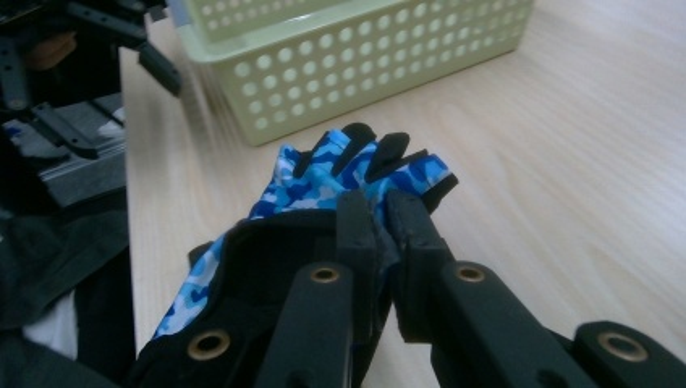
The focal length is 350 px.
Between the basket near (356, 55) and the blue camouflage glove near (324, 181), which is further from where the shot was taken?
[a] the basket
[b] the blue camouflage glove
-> a
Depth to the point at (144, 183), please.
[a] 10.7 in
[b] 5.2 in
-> a
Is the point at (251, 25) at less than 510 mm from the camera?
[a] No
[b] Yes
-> b
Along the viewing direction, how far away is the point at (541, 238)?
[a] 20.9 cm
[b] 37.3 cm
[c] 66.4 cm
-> a
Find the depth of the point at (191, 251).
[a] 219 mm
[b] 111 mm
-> a
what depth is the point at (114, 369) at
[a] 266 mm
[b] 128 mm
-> a
